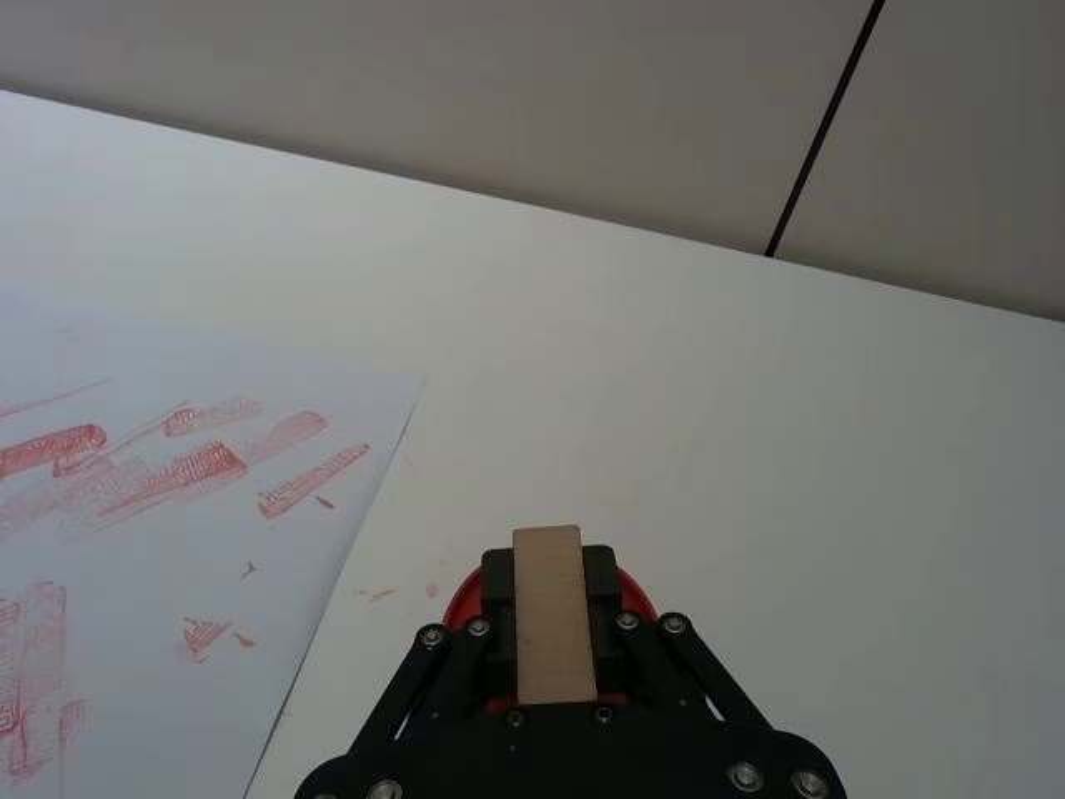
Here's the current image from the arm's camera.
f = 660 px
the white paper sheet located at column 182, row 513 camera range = 211 mm.
